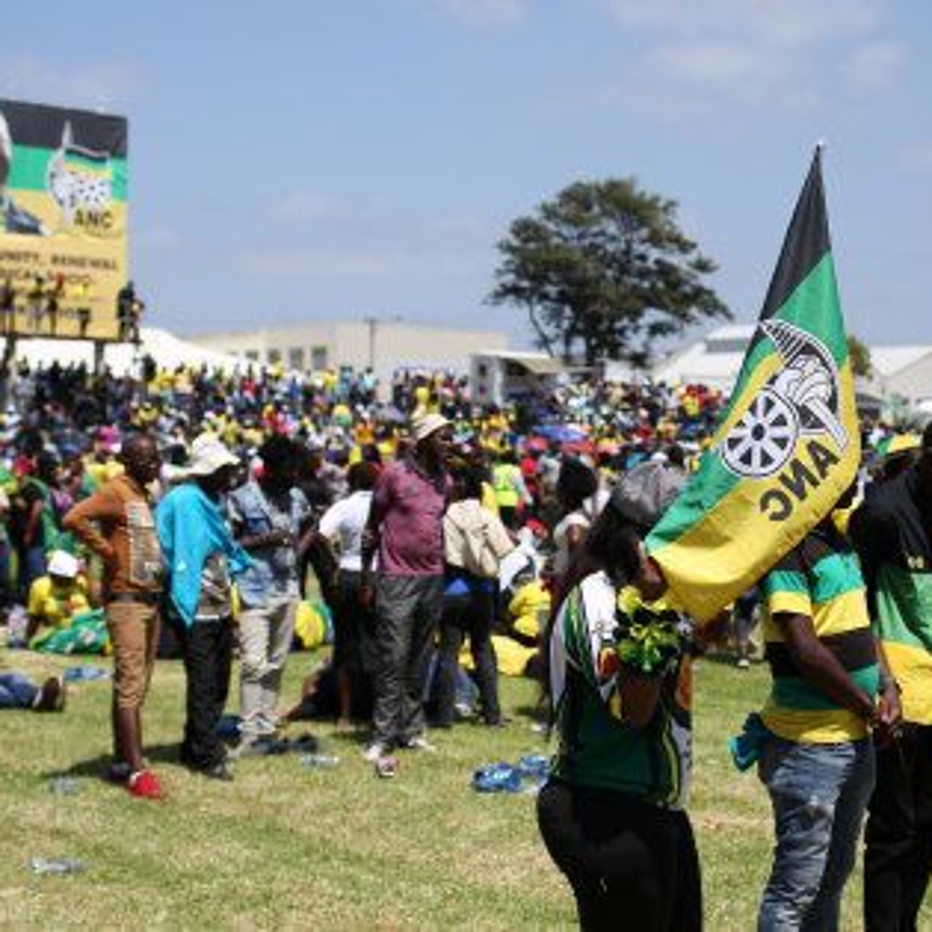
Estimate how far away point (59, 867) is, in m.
6.46
